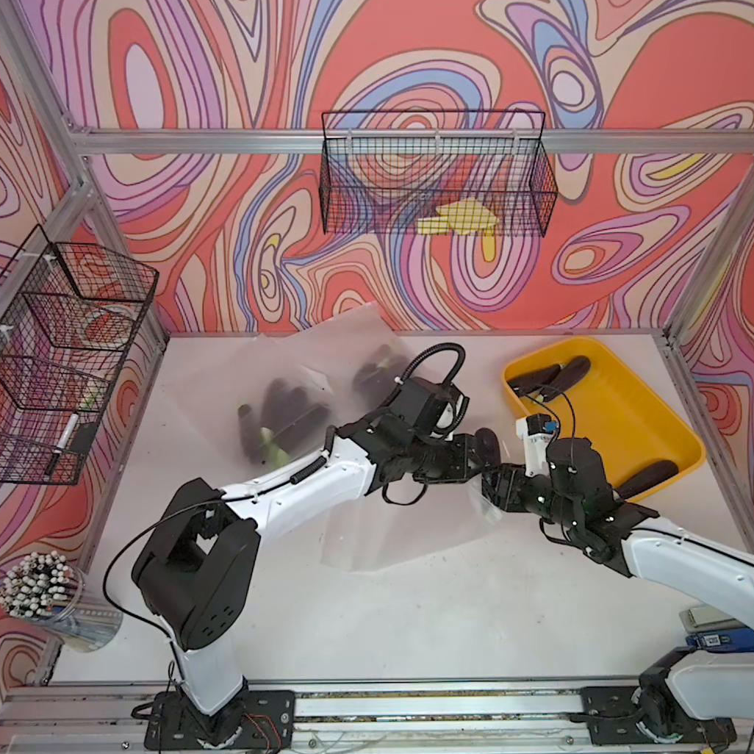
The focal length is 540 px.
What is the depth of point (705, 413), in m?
1.141
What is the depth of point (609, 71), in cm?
85.8
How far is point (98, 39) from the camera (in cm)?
80.5
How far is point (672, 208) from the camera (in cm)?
103.5
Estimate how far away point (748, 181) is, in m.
0.974
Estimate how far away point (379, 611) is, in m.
0.850
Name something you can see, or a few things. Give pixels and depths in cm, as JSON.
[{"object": "dark purple eggplant", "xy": [249, 438], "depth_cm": 101.9}, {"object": "yellow item in basket", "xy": [461, 217], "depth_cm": 92.7}, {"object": "clear cup of sticks", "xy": [47, 589], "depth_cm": 69.3}]
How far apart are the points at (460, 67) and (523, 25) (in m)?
0.107
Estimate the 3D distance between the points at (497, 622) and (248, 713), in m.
0.384
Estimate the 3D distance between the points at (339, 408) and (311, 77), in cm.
57.4
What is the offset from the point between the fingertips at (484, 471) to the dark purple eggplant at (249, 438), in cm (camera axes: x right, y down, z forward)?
-41.4, -3.4, 18.1
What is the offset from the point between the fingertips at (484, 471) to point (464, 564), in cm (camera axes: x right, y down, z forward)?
-2.3, 16.3, 5.6
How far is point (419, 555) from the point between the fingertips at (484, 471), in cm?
18.9
